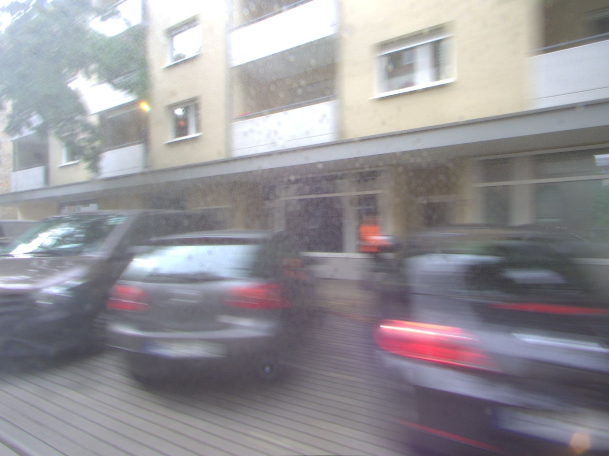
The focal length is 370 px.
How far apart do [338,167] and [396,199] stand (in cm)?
176

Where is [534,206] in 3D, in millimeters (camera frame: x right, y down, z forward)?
(4908, -435, 7738)

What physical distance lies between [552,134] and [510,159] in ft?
5.80

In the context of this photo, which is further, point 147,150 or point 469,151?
point 147,150

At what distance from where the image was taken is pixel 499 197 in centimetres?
813

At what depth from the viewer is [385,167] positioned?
9.62 metres

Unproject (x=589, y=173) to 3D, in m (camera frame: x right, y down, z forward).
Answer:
(5.70, -1.05, 7.21)

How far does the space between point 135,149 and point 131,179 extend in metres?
2.17

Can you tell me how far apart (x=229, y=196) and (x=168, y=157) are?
343 cm

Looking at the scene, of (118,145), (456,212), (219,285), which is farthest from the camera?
(118,145)

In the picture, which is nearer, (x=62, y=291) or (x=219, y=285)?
(x=219, y=285)

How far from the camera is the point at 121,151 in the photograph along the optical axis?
15699mm

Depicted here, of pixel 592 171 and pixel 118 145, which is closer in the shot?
pixel 592 171

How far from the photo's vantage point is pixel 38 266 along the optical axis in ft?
15.0

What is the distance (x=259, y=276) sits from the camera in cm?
332

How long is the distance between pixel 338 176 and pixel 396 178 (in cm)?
224

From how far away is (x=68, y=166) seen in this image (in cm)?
1889

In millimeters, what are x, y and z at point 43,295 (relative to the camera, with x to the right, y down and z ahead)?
(-2882, 719, 4289)

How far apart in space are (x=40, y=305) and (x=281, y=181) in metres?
7.92

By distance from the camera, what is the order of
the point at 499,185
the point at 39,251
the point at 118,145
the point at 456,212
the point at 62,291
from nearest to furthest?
the point at 62,291, the point at 39,251, the point at 499,185, the point at 456,212, the point at 118,145

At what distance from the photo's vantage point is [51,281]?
14.4 feet

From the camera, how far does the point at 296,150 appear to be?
30.8 feet

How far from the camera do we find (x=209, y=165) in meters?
11.3
